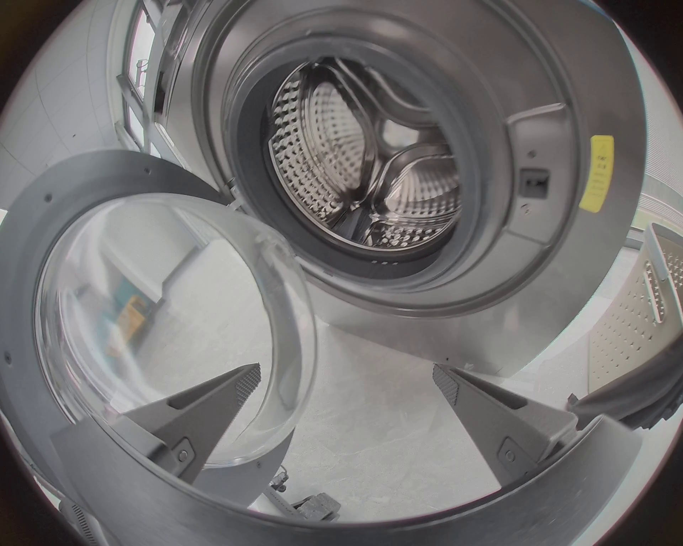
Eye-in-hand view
(1) Is the surface at (x=375, y=172) at less than 0.2m from the camera? True or false?
Solution: false
(2) The surface at (x=350, y=368): more than 1m from the lens or not? True or false?
Solution: false
(3) What depth does the camera see the surface at (x=490, y=233) at?
Solution: roughly 0.125m
(4) From the camera, how far is the surface at (x=463, y=233)?
Solution: roughly 0.140m
(5) Estimate depth: the surface at (x=338, y=309).
Solution: roughly 0.436m
(6) How do the surface at (x=335, y=199) and the surface at (x=285, y=198) compare, which is closer to the camera?
Solution: the surface at (x=285, y=198)
(7) How far apart are the surface at (x=350, y=368) and the surface at (x=285, y=198) in real space, point to point?
Solution: roughly 0.479m
(8) how far the surface at (x=490, y=233) from the surface at (x=463, y=233)
Solution: roughly 0.022m
